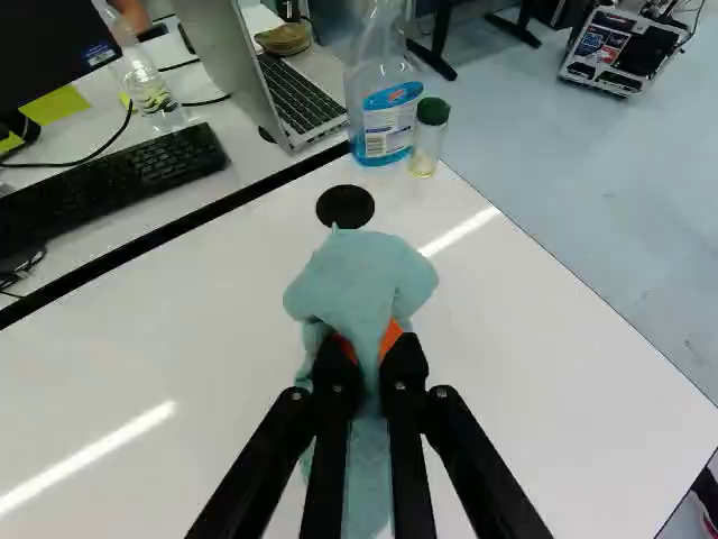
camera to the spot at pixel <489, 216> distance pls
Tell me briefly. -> Estimated at 40.2 cm.
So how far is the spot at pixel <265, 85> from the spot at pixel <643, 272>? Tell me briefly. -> The distance is about 172.6 cm.
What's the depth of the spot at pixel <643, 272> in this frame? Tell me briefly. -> I'd estimate 125.7 cm.
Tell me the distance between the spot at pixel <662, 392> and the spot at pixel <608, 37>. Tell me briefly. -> It's about 238.7 cm.
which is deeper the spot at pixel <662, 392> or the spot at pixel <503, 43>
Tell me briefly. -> It's the spot at pixel <503, 43>.
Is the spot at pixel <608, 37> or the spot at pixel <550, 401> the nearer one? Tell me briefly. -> The spot at pixel <550, 401> is closer.
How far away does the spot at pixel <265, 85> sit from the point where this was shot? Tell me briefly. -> Its depth is about 34.2 cm.
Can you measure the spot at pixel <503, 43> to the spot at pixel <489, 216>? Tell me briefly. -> Approximately 278.6 cm.
